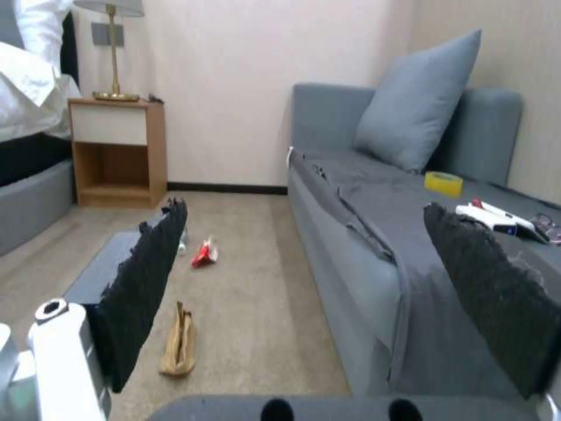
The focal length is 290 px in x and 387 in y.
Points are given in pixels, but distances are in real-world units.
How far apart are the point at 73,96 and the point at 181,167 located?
2.207ft

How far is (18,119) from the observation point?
116.2 cm

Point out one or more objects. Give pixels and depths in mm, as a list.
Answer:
- packet [179, 345]: 746 mm

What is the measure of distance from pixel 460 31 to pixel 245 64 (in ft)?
4.027

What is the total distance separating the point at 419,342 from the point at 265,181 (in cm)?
159.0

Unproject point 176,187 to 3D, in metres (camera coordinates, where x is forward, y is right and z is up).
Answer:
(1.952, -0.722, 0.116)

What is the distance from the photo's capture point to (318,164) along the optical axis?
120.3cm

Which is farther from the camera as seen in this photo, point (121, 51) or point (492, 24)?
point (121, 51)

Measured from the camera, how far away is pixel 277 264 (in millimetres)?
1217

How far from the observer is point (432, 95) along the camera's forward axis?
1.212 meters

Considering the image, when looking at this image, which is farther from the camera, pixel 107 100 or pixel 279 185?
pixel 279 185

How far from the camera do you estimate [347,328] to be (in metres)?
0.713

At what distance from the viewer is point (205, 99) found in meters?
1.861

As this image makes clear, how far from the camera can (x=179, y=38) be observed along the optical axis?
1770 mm

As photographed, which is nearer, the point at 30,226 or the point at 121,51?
the point at 30,226

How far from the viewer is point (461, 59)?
1158 mm

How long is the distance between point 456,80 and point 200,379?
1268mm

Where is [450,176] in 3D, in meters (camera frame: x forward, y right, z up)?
(1.027, 0.622, 0.093)
